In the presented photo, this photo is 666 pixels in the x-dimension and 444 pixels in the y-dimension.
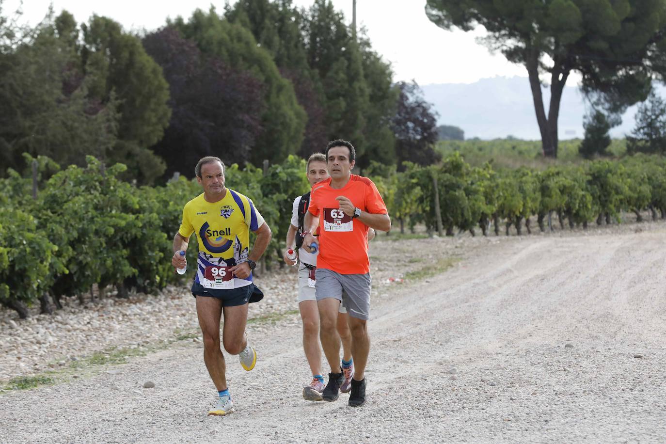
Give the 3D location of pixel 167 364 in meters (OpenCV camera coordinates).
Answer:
(-1.62, 1.40, 16.95)

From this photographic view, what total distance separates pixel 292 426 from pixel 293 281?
1950 cm

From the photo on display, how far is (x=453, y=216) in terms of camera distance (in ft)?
158

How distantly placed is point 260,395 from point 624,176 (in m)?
47.8

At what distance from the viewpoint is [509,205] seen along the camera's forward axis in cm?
5025

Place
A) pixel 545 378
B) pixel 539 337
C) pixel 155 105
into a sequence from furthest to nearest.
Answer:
1. pixel 155 105
2. pixel 539 337
3. pixel 545 378

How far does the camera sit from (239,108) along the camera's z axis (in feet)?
256

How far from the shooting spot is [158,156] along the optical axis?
76231 mm

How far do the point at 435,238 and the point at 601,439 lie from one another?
1419 inches

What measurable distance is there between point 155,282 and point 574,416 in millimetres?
15516

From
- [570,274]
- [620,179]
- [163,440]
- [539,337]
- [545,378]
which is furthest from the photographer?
[620,179]

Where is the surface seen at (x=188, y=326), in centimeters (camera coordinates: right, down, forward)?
(-183, 132, 2190)

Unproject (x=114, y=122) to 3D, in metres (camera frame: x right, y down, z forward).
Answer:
(-8.34, -3.79, 65.78)

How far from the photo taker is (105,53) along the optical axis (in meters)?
74.7

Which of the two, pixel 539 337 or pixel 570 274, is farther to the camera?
pixel 570 274

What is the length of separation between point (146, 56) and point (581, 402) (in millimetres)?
62990

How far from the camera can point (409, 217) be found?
50.3 metres

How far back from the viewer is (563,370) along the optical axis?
1414 centimetres

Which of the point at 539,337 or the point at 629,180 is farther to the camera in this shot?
the point at 629,180

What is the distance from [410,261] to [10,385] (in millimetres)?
21388

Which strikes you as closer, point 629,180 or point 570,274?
point 570,274

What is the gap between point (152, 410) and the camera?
12.6 metres

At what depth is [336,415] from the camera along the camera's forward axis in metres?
11.7
